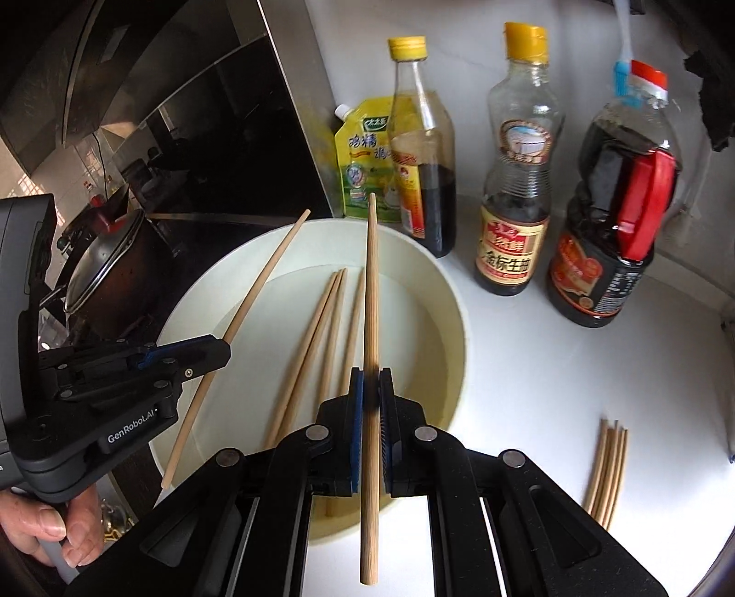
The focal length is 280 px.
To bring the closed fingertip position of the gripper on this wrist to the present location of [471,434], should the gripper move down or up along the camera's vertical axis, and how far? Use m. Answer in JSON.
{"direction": "down", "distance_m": 0.064}

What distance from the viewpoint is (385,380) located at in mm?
108

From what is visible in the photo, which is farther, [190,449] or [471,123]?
[471,123]

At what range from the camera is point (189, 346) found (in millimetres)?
143

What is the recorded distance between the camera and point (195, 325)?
0.273m

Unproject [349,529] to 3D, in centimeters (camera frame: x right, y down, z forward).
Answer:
(-1.1, 11.5, 11.8)

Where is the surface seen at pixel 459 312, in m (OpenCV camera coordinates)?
(0.061, 0.000, 0.185)

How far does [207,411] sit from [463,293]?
29.3 centimetres

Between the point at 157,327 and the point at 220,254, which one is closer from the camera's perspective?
the point at 157,327

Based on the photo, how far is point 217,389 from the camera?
0.248 meters

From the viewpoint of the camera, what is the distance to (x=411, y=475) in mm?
66

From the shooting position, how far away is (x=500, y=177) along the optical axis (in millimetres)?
188

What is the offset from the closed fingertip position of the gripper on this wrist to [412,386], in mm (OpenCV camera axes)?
(33, 22, 89)

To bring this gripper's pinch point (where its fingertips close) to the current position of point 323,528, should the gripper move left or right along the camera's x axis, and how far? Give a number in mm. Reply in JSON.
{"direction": "left", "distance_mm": 30}

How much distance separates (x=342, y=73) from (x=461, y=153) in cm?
19.0

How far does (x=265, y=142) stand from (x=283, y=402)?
32.5 centimetres

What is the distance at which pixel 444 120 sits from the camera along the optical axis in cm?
19.8

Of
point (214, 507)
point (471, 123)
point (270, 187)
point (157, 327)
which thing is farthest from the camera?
point (270, 187)

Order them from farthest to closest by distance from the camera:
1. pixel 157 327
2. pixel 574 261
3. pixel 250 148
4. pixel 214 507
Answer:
pixel 250 148, pixel 157 327, pixel 574 261, pixel 214 507

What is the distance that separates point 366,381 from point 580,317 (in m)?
0.244

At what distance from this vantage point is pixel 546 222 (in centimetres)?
20.0

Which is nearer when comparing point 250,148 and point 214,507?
point 214,507

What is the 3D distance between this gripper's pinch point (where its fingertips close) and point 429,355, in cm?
11.3

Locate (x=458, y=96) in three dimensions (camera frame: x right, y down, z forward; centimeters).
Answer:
(10.1, -24.6, 24.0)

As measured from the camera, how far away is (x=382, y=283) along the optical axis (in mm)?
286

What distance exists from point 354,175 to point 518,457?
37.9 centimetres

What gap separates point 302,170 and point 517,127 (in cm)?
27.8
